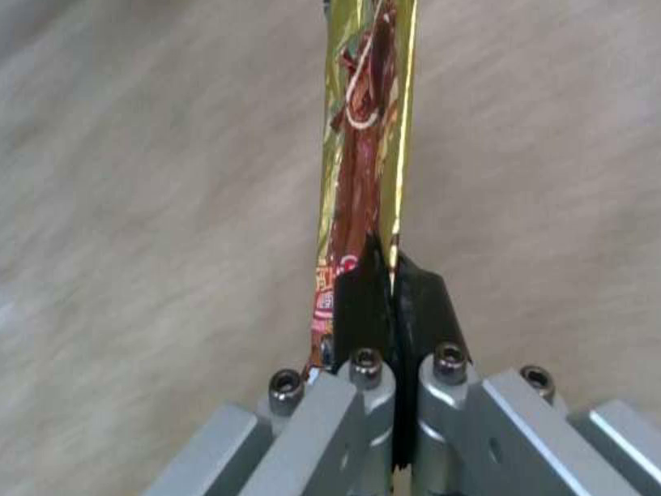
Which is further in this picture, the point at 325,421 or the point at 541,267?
the point at 541,267

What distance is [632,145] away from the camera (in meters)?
0.229

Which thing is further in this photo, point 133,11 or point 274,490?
point 133,11

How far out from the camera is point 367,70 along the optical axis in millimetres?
147

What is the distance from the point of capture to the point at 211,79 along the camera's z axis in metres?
0.298

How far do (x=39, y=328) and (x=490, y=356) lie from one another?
0.255 m

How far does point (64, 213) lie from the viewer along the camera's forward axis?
26.8cm

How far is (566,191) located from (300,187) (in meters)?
0.157

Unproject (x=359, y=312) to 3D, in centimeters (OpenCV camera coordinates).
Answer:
(0.8, 1.3, 10.8)

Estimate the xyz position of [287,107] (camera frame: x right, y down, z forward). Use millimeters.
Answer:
(-30, -73, 277)

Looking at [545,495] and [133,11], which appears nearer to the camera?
[545,495]

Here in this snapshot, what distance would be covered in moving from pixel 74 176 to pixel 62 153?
22 millimetres

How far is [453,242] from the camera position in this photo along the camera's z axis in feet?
0.726

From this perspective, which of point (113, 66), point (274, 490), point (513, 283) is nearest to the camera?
point (274, 490)

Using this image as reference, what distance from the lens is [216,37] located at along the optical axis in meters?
0.316

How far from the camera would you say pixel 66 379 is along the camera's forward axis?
222 millimetres

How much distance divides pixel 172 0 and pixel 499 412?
1.191 ft

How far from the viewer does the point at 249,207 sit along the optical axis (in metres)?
0.248

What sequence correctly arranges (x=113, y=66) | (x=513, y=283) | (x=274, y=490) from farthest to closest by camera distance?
(x=113, y=66) > (x=513, y=283) > (x=274, y=490)

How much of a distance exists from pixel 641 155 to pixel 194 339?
27.0cm

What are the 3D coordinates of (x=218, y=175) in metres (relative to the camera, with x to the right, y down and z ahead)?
(-0.073, -0.035, 0.262)

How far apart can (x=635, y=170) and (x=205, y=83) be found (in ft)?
0.936

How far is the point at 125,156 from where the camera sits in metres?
0.281
